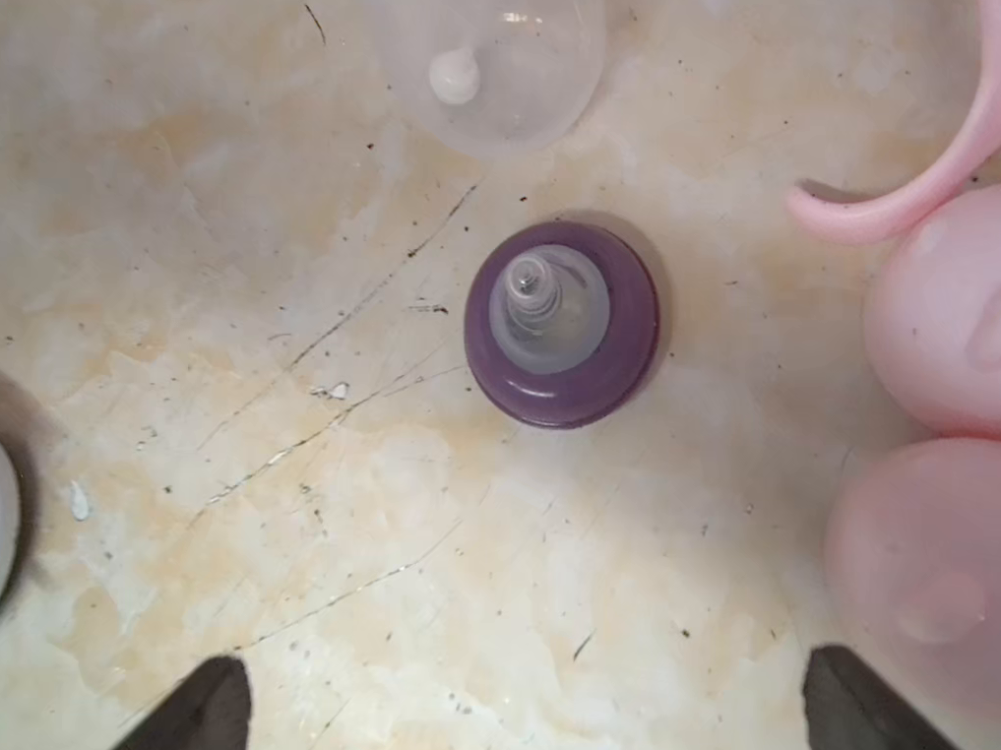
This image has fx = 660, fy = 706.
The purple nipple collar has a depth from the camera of 0.208 m.
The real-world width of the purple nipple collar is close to 0.064 m.
